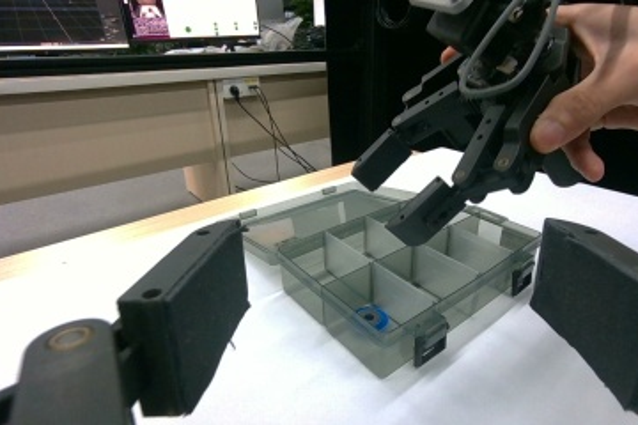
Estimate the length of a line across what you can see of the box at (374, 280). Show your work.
Real size ≈ 21.6 cm
Endpoints: (256, 256), (508, 308)
Size in the image = √((508 - 256)² + (308 - 256)²) = 257 px
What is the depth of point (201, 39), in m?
1.360
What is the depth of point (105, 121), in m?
1.119
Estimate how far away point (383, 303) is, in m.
0.302
